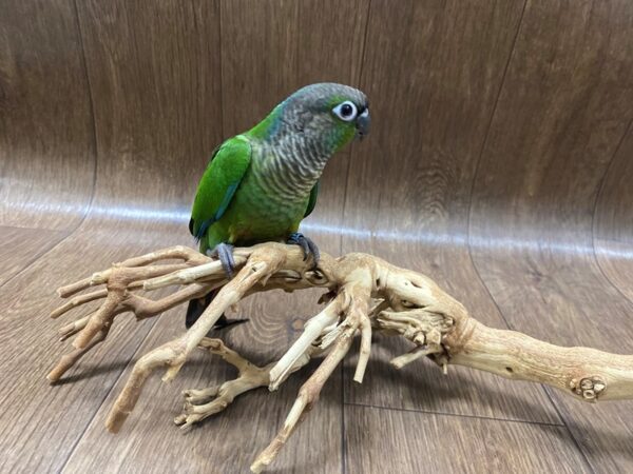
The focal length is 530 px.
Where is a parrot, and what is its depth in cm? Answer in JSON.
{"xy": [272, 177], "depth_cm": 36.3}
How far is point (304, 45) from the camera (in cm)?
53.5
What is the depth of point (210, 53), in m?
0.54
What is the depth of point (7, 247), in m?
0.52
